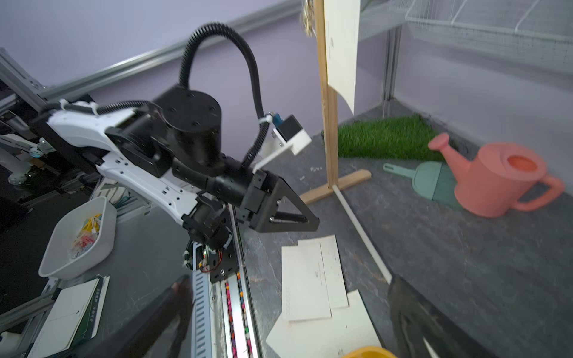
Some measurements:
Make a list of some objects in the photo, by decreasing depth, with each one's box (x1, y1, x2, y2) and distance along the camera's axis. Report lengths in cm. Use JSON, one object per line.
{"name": "white plastic bin", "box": [38, 197, 117, 279], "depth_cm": 58.7}
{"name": "green artificial grass mat", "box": [338, 114, 444, 161], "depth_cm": 57.5}
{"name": "green dustpan", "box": [383, 161, 443, 200], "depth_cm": 52.0}
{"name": "notebook", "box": [28, 276, 109, 358], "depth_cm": 47.4}
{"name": "white paper sheet", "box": [28, 279, 98, 358], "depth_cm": 45.6}
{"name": "white paper sheet", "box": [282, 242, 331, 321], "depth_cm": 41.4}
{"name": "white paper sheet", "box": [298, 235, 348, 308], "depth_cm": 40.6}
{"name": "white stick", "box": [332, 185, 392, 284], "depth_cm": 39.5}
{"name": "pink watering can", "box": [428, 133, 565, 217], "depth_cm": 37.9}
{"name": "wooden stand", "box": [300, 0, 371, 204], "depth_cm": 36.8}
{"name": "white paper sheet", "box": [266, 290, 381, 358], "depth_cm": 36.0}
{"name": "white paper sheet", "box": [324, 0, 360, 114], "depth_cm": 24.6}

